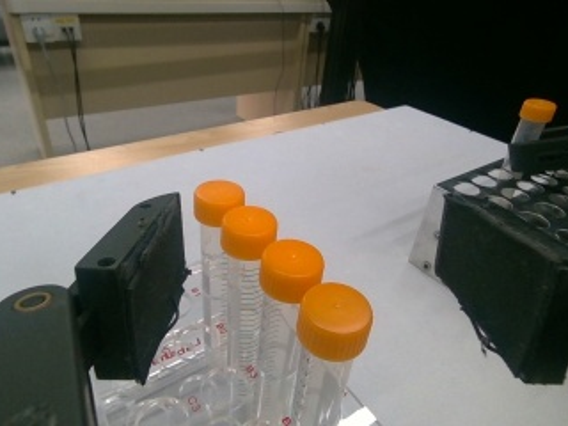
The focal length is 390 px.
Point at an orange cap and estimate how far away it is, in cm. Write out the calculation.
Pixel: (336, 315)
Edges: (327, 358), (342, 285)
Size in pixels = √((342 − 327)² + (358 − 285)²) = 75 px
True size ≈ 2.2 cm
Distance from the camera = focal length × true size ÷ size in pixels = 390 × 2.2 ÷ 75 = 11.4 cm
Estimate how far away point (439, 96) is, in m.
1.273
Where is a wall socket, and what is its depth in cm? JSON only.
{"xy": [48, 23], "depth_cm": 127.8}
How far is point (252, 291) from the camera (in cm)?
15.2
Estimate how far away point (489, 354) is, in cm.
24.6
